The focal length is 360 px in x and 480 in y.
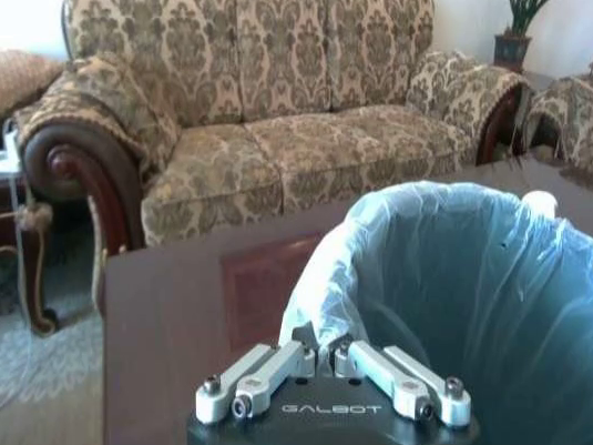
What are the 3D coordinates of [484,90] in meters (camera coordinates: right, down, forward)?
(1.004, -0.527, 1.887)

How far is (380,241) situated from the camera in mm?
262

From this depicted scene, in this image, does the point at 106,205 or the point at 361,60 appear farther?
the point at 361,60

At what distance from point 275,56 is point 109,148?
3.298 ft

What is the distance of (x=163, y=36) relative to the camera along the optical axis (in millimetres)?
1712

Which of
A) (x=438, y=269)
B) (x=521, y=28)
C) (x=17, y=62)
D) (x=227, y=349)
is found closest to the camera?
(x=438, y=269)

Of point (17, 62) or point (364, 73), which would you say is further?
point (364, 73)

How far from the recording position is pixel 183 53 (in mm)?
1758

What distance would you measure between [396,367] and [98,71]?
1.452 meters

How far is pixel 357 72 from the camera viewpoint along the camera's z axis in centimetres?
212.4

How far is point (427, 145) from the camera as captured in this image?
5.793 feet

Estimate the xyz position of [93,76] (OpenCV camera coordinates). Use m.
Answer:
(-0.732, -0.397, 1.300)

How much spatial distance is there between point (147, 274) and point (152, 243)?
538 mm

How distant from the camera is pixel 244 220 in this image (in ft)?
4.744

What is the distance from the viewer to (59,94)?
129.5 centimetres

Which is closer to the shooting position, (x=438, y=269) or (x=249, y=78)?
(x=438, y=269)

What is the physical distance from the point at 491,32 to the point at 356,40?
1543 mm

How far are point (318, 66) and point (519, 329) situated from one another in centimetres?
191.6

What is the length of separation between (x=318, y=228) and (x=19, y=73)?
4.478ft

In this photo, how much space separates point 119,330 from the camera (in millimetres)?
720

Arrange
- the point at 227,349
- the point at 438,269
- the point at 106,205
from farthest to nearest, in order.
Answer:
the point at 106,205 → the point at 227,349 → the point at 438,269

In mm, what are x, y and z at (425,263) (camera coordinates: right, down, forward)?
(103, 25, 287)

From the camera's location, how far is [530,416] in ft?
0.935
